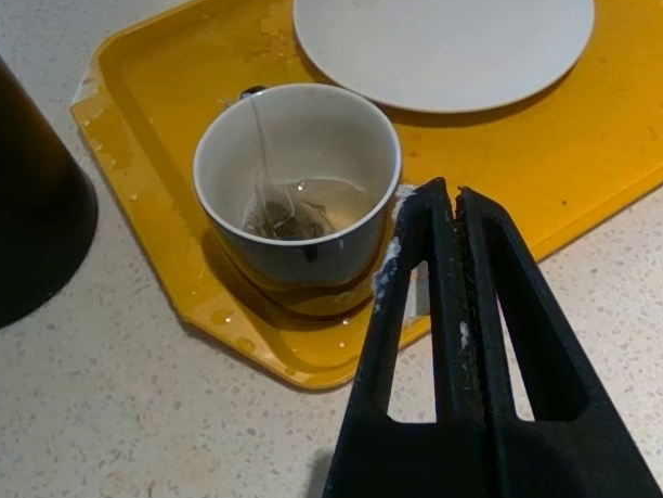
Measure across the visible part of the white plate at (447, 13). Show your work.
Real size ≈ 20.2 cm
Opposite edges: (293, 13), (593, 13)
Size in the image = 593 − 293 = 300 px
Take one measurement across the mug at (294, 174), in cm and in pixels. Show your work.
Real size ≈ 10.0 cm
Opposite edges: (265, 295), (317, 84)
Size in the image = √((317 − 265)² + (295 − 84)²) = 217 px
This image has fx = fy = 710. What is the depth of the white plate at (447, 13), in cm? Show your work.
Distance from the camera = focal length × real size / size in the image = 710 × 20.2 / 300 = 47.8 cm
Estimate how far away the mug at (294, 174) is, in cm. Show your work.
Distance from the camera = focal length × real size / size in the image = 710 × 10.0 / 217 = 32.7 cm
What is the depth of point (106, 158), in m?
0.392
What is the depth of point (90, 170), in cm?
42.3
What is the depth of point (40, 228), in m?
0.357
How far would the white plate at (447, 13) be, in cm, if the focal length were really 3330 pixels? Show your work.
Distance from the camera = focal length × real size / size in the image = 3330 × 20.2 / 300 = 224.2 cm
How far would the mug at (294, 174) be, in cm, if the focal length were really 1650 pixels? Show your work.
Distance from the camera = focal length × real size / size in the image = 1650 × 10.0 / 217 = 76.0 cm
